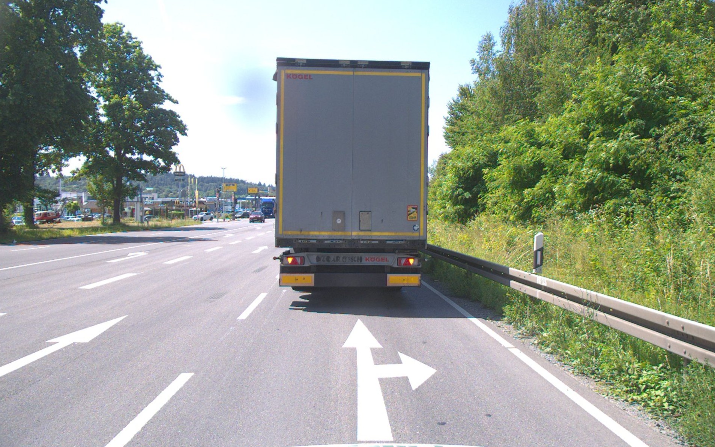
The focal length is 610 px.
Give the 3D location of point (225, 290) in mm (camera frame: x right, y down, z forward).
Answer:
(-2695, 1306, 12376)

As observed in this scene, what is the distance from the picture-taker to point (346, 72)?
32.8ft

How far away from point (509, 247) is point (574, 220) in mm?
2104

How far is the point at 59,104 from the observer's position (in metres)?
33.8

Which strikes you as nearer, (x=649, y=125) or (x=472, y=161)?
(x=649, y=125)

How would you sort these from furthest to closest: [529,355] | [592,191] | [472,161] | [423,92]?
[472,161] > [592,191] > [423,92] > [529,355]

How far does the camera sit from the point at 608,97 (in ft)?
53.7

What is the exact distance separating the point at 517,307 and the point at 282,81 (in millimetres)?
5118

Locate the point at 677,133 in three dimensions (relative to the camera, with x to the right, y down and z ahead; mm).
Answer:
(8473, -2265, 15927)

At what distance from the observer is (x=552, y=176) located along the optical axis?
70.2ft

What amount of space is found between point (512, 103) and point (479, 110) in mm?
3068

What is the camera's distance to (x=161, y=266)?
677 inches

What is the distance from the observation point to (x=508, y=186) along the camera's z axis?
908 inches

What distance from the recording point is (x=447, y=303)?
10.8 meters

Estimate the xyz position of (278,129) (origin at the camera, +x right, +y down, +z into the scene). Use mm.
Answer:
(-1305, -1480, 9989)

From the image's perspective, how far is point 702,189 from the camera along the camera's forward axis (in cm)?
1186

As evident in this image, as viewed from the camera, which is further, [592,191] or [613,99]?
[592,191]

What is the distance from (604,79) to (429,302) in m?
10.7

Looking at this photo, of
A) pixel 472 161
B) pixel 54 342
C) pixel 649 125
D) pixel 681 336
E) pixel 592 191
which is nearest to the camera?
pixel 681 336

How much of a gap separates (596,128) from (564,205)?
248 cm

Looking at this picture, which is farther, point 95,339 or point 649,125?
point 649,125

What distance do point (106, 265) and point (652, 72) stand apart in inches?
633

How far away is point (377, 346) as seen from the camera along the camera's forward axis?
732cm
